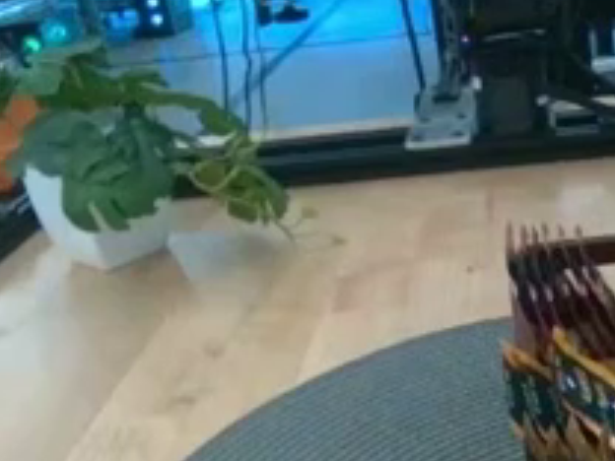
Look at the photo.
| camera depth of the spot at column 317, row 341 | 51 centimetres. |
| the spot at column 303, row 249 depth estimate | 65 centimetres. |
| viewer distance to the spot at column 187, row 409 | 47 centimetres. |
